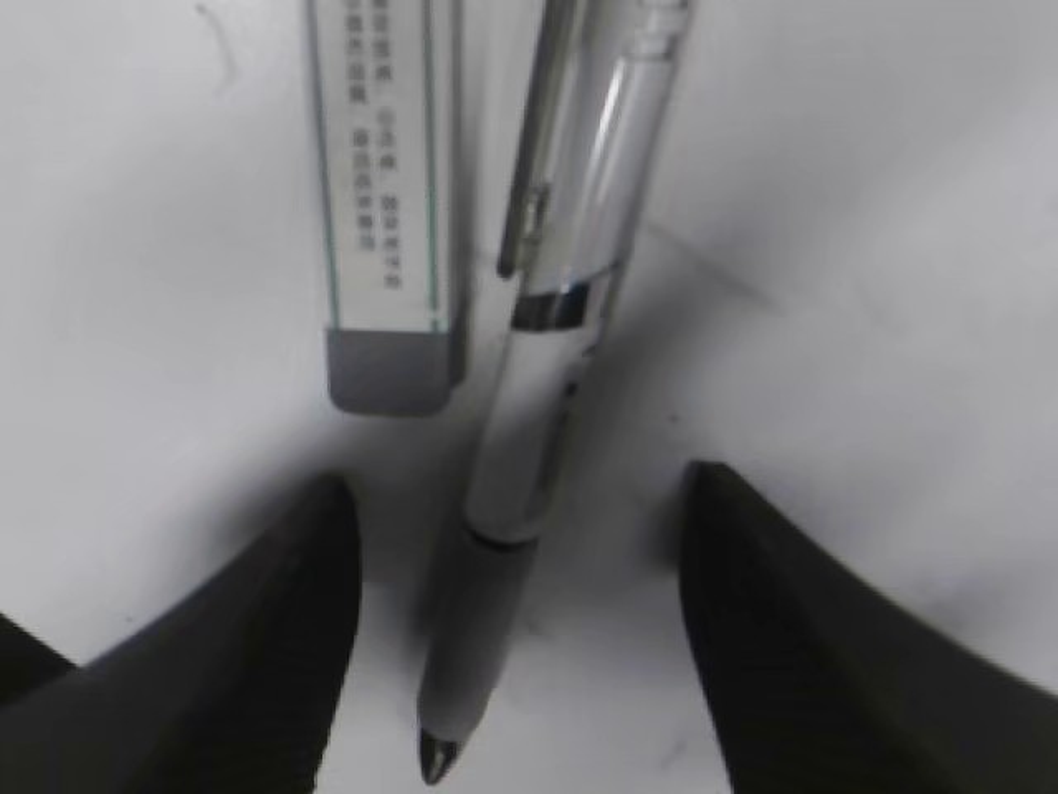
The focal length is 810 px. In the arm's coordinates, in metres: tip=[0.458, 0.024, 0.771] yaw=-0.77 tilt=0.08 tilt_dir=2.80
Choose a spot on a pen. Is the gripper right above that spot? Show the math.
Pen: pixel (529, 430)
Going straight down, the gripper lands at: (523, 536)
Offset right in the image ~ 0.001 m
Offset up in the image ~ 0.022 m
Image right, in the arm's axes = (cos(yaw), sin(yaw)) = (cos(-0.77), sin(-0.77)) = (0.718, -0.696)
Image up, in the arm's axes = (-sin(yaw), cos(yaw)) = (0.696, 0.718)
Move = offset right * image right + offset up * image up = 0.001 * (0.718, -0.696) + 0.022 * (0.696, 0.718) = (0.016, 0.015) m
Target = tip + move = (0.458, 0.024) + (0.016, 0.015) = (0.474, 0.039) m
Distance to move = sqrt(0.016**2 + 0.015**2) = 0.022 m
Lined up (within 0.02 m)? 0.022 >= 0.02, so no
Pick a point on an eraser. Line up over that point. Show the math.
Eraser: pixel (384, 199)
Going straight down, the gripper lands at: (523, 536)
Offset right in the image ~ -0.015 m
Offset up in the image ~ 0.053 m
Image right, in the arm's axes = (cos(yaw), sin(yaw)) = (cos(-0.77), sin(-0.77)) = (0.718, -0.696)
Image up, in the arm's axes = (-sin(yaw), cos(yaw)) = (0.696, 0.718)
Move = offset right * image right + offset up * image up = -0.015 * (0.718, -0.696) + 0.053 * (0.696, 0.718) = (0.026, 0.048) m
Target = tip + move = (0.458, 0.024) + (0.026, 0.048) = (0.484, 0.072) m
Distance to move = sqrt(0.026**2 + 0.048**2) = 0.055 m
Lined up already (within 0.02 m)? 0.055 >= 0.02, so no
